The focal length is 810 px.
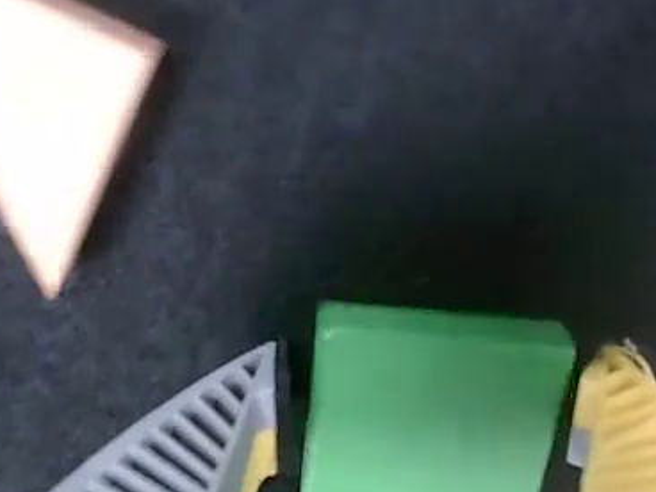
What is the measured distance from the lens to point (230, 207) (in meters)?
0.11

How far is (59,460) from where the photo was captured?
12.4 centimetres

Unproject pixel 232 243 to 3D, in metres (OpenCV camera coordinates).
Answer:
(-0.013, 0.000, 0.110)

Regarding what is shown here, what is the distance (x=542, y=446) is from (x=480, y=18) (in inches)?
2.30

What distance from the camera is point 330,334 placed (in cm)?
10.6

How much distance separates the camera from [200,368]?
4.65 inches

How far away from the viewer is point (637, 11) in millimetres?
96

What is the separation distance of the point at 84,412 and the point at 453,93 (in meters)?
0.07

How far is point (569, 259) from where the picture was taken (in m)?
0.11

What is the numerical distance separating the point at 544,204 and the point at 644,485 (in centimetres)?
3.7

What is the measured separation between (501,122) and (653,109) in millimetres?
19

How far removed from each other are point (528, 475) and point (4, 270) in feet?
0.26

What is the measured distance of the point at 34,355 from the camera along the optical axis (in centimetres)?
11.6

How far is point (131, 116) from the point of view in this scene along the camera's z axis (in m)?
0.10

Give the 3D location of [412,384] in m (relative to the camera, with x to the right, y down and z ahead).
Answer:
(0.011, 0.019, 0.110)

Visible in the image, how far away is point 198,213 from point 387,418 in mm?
38

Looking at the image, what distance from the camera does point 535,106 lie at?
0.10 meters

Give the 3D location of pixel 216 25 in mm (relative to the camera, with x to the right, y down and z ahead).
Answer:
(-13, -26, 97)
